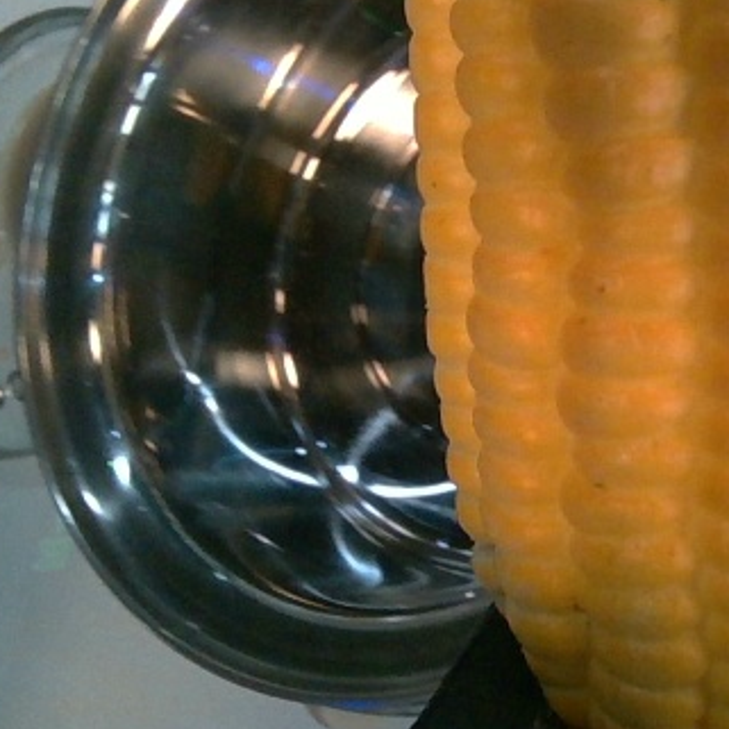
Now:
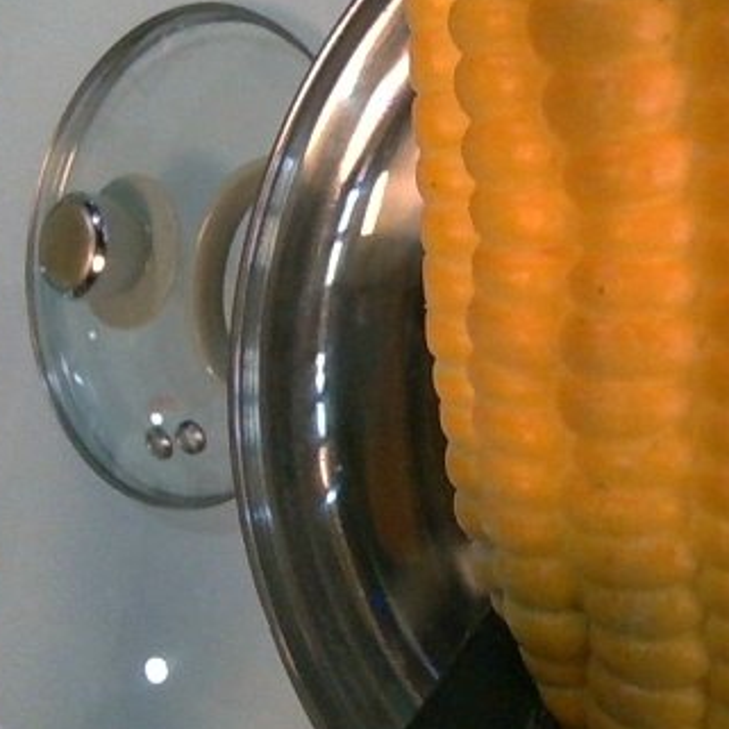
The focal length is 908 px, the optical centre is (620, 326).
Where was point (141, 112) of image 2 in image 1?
[3, 102]
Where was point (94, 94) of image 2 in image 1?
out of view
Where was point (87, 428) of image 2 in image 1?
out of view
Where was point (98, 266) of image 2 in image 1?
out of view
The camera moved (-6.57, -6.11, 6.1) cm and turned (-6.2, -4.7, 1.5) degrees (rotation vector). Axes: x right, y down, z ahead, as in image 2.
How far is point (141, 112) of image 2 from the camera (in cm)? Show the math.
Same point in image 1: (3, 102)
Lens distortion: too large to triangulate
Depth: about 42.5 cm
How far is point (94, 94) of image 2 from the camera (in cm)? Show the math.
Same point in image 1: out of view, so can't triangulate
Depth: about 44.1 cm
